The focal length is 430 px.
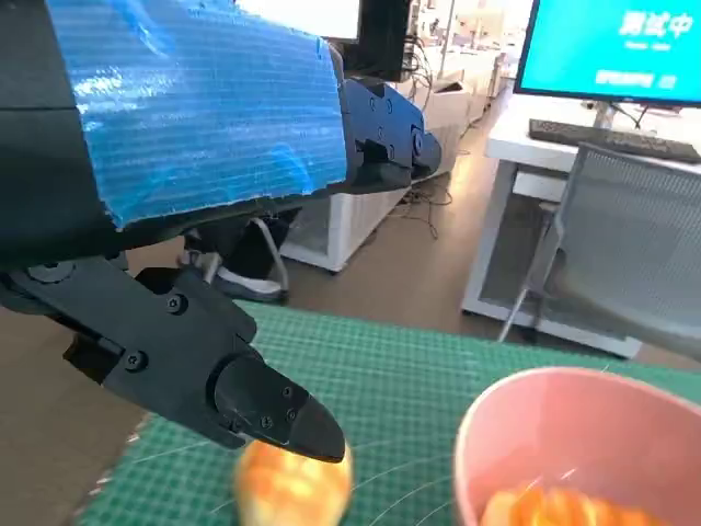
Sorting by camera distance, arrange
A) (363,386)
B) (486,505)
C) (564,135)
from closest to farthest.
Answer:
1. (486,505)
2. (363,386)
3. (564,135)

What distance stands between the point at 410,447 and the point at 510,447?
0.083 meters

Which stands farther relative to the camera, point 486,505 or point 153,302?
point 486,505

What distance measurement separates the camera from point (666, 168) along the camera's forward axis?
0.795 metres

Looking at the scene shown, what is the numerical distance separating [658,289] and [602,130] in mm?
369

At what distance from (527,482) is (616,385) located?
0.088 m

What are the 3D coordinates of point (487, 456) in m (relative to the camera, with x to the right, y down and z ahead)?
(0.089, 0.123, 0.275)

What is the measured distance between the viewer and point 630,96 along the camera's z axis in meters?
0.849

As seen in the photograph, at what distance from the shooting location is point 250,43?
0.218 ft

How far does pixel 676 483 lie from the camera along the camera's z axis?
26.0cm

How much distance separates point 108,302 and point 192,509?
259 mm

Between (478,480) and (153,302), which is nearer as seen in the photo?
(153,302)

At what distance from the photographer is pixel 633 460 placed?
10.88 inches

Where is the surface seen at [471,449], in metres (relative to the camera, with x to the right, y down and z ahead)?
(0.074, 0.111, 0.258)

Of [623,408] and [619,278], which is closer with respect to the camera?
[623,408]

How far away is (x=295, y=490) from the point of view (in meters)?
0.241

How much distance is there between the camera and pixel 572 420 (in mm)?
288

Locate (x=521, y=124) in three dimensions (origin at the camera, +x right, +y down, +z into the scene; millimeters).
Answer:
(426, -348, 1053)

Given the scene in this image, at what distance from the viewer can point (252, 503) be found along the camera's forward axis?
0.237m

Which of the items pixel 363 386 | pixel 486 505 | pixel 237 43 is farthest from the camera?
pixel 363 386

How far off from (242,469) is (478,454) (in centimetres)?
14.4

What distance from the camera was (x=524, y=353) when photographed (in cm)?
45.8

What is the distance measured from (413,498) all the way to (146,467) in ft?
0.615
